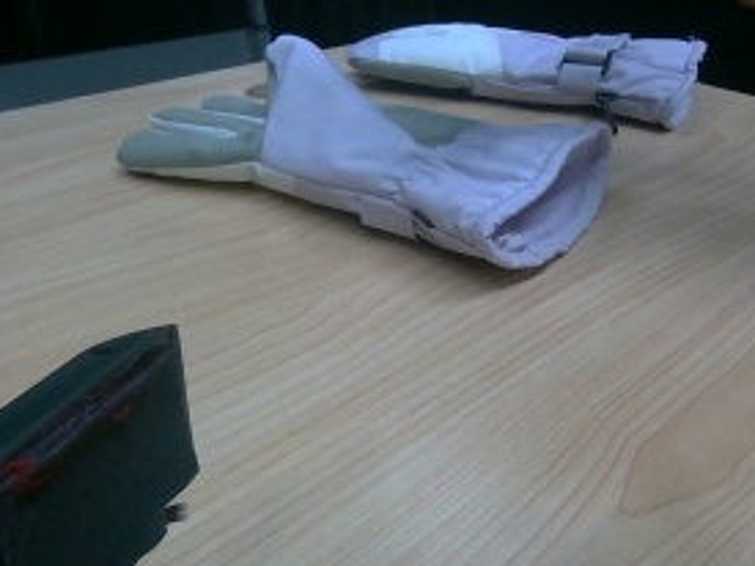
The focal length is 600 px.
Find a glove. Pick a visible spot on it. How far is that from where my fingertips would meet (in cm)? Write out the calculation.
Where the fingertips would meet: pixel (476, 369), depth ≈ 11.4 cm
Glove: pixel (624, 75), depth ≈ 36.7 cm
Forward = object depth - fingertip depth = 36.7 - 11.4 = 25.3 cm
Right of the fingertips ≈ 11.3 cm
Down from the fingertips ≈ -16.5 cm
Distance = sqrt(forward^2 + right^2 + down^2) = sqrt(25.3^2 + 11.3^2 + (-16.5)^2) = 32.2 cm
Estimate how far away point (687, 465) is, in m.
0.163
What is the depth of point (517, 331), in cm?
21.2
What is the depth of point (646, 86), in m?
0.361
